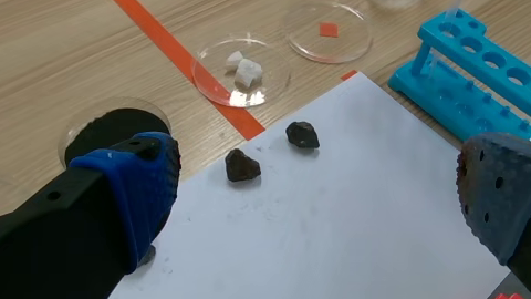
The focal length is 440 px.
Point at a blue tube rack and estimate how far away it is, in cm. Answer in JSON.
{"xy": [467, 110], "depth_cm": 38.7}
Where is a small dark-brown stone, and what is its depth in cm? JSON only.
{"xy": [242, 168], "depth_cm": 33.4}
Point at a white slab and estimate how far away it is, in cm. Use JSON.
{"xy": [302, 292], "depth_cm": 29.7}
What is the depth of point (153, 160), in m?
0.108
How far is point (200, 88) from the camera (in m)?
0.400
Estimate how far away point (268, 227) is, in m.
0.324
